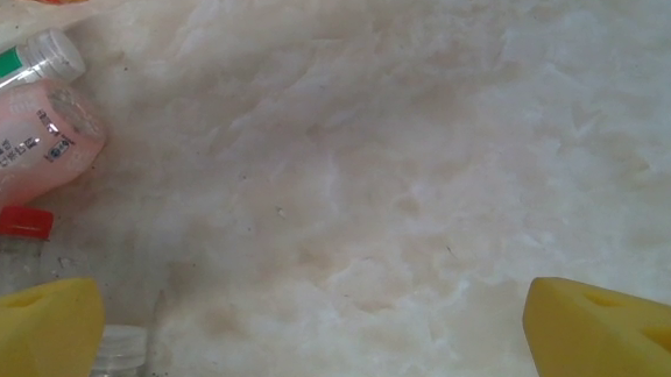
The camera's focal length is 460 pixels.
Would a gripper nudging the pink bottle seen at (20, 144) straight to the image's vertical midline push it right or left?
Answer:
right
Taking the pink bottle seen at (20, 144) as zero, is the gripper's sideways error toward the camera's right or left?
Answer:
right
